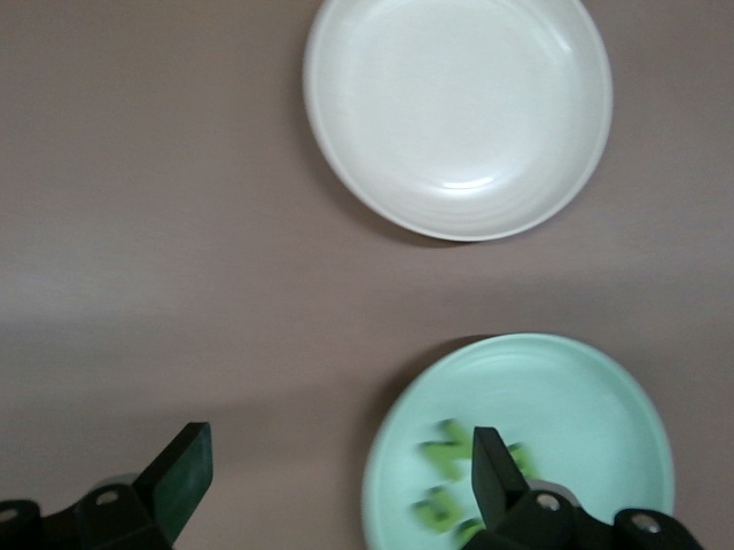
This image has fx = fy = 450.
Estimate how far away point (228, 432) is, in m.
0.278
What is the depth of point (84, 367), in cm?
27.0
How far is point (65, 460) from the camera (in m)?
0.267
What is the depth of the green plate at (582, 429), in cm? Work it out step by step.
True size ~ 18.8 cm
Edges: (368, 461), (656, 412)
Size in the image = sqrt((656 - 368)**2 + (461 - 412)**2) = 292 px
Distance = focal length * true size / size in the image = 450 * 18.8 / 292 = 29.0 cm
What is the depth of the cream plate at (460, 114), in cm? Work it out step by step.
True size ~ 19.7 cm
Edges: (310, 120), (609, 120)
Size in the image = 609 - 310 = 299 px
Distance = focal length * true size / size in the image = 450 * 19.7 / 299 = 29.6 cm
